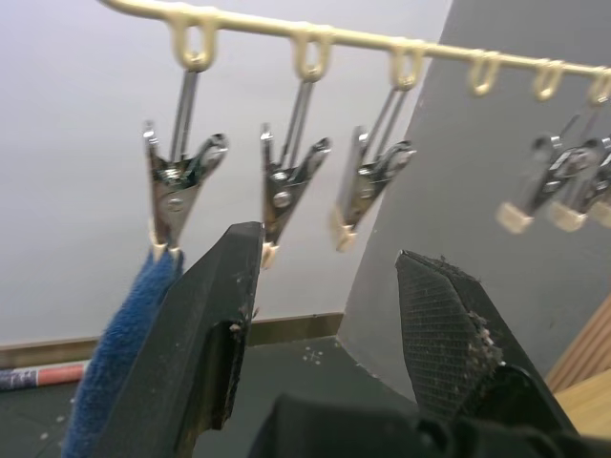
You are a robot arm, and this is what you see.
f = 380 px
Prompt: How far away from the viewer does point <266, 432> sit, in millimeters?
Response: 44

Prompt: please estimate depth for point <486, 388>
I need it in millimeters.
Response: 63

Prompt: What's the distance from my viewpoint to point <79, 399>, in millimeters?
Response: 120

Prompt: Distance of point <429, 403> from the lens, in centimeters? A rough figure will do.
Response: 8

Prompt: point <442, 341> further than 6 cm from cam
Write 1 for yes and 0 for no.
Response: 1

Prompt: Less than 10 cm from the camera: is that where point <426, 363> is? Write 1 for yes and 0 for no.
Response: 1

